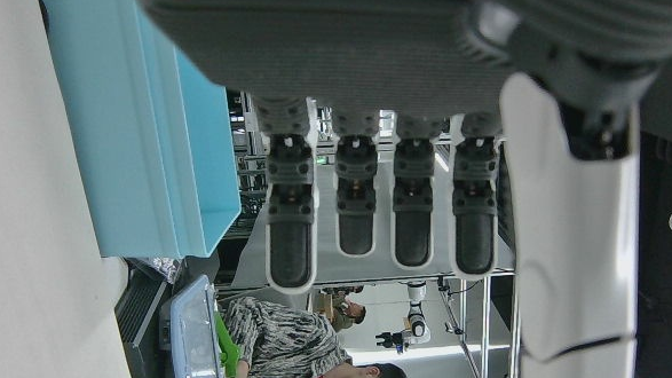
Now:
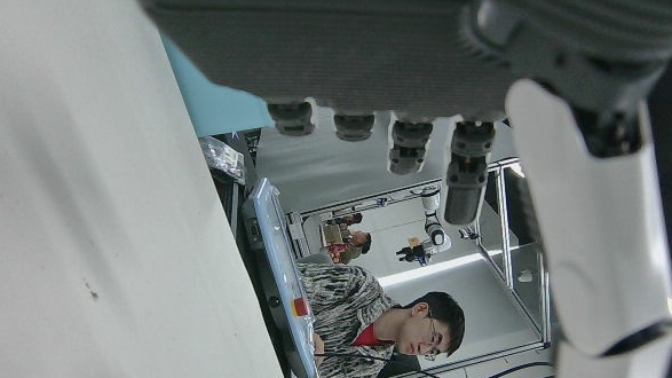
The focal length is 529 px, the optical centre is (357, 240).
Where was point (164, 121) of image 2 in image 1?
[51, 257]
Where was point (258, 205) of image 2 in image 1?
[174, 308]
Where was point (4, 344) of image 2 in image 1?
out of view
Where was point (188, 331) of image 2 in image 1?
out of view
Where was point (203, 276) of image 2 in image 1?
out of view
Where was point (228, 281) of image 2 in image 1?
out of view
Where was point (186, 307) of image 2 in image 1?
out of view
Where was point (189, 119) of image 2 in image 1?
[94, 245]
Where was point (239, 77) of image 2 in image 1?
on the gripper
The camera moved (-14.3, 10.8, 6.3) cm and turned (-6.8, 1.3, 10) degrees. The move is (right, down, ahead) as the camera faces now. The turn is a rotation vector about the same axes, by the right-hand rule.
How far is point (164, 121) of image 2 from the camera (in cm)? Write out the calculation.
Same point in image 1: (51, 257)
Lens distortion: small
Corrected for the turn = (51, 257) rotated by (6.8, -1.3, -10) degrees = (38, 249)
Shift in y = 249 - 121 = 128 px
Pixels from centre = 249 - 240 = 9 px
Depth = (focal length * move down - pixels from centre * move ahead) / shift = (529 * 10.8 - 9 * 6.3) / 128 = (5713.2 - 56.7) / 128 = 5656.5 / 128 = 44.2 cm
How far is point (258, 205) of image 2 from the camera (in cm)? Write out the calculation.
Same point in image 1: (174, 308)
Lens distortion: small
Corrected for the turn = (174, 308) rotated by (6.8, -1.3, -10) degrees = (172, 277)
Shift in x = 172 - 258 = -86 px
Pixels from centre = 172 - 357 = -185 px
Depth = (focal length * move right - pixels from centre * move ahead) / shift = (529 * (-14.3) - (-185) * 6.3) / (-86) = (-7564.7 - (-1165.5)) / (-86) = -6399.2 / (-86) = 74.4 cm
